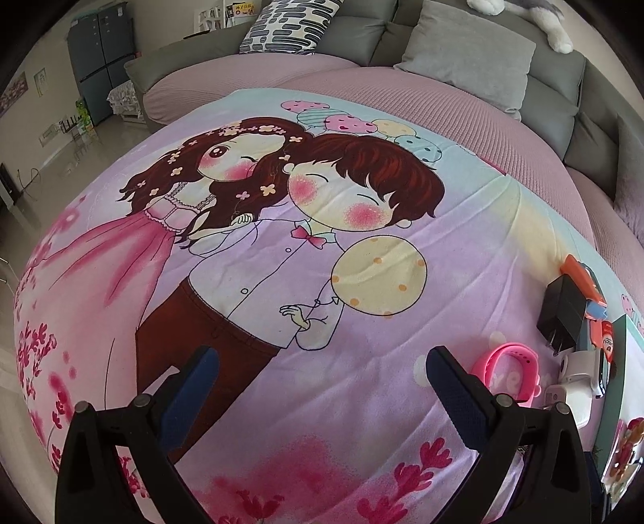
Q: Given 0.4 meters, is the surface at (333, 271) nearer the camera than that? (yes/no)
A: Yes
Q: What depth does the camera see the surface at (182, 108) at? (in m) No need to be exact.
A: Close to 0.57 meters.
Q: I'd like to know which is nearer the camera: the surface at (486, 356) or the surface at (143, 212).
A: It looks like the surface at (486, 356) is nearer.
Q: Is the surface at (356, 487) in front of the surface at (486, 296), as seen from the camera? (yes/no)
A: Yes
